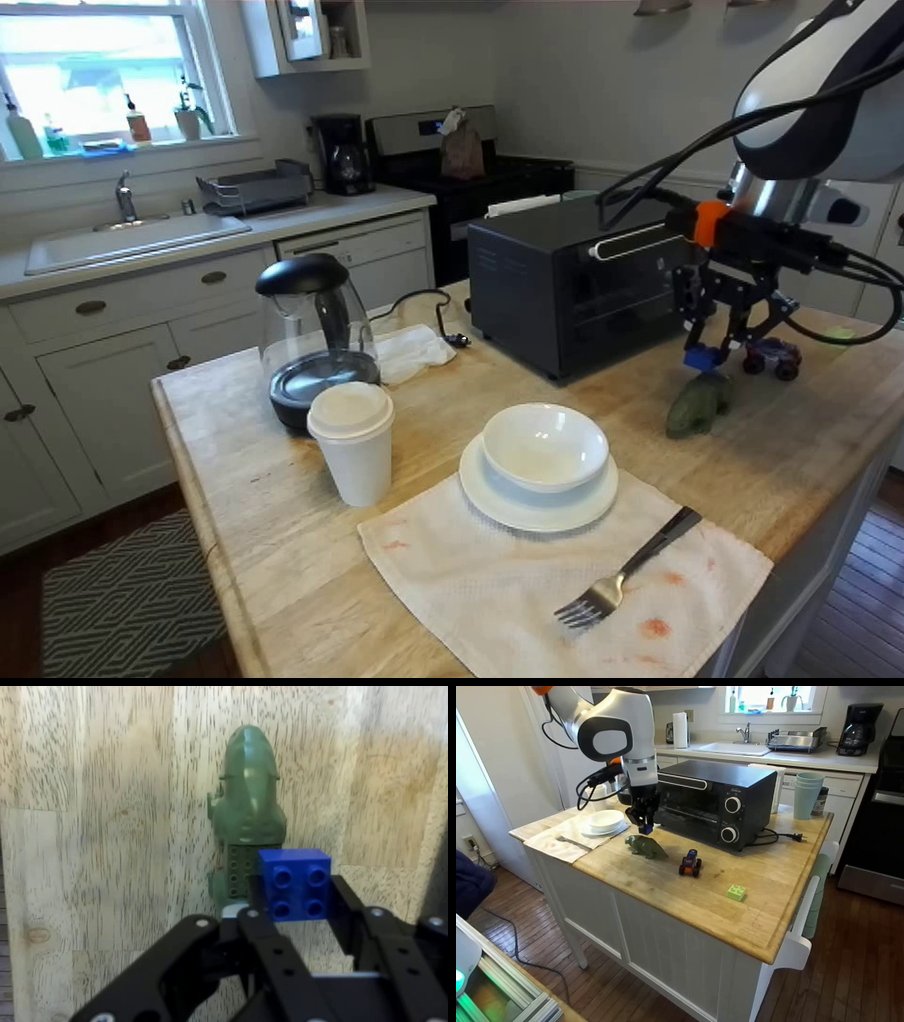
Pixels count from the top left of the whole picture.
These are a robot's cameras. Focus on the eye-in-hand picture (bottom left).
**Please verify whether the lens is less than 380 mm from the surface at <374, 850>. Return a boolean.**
True

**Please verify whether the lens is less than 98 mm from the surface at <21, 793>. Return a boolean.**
False

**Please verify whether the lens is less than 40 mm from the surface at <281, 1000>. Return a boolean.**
False

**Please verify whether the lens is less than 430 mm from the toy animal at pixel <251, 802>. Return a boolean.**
True

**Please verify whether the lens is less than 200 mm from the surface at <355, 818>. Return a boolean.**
False

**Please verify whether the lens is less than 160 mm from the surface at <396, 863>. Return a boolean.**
False

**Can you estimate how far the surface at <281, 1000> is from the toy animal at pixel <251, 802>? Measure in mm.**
Straight line: 127 mm.

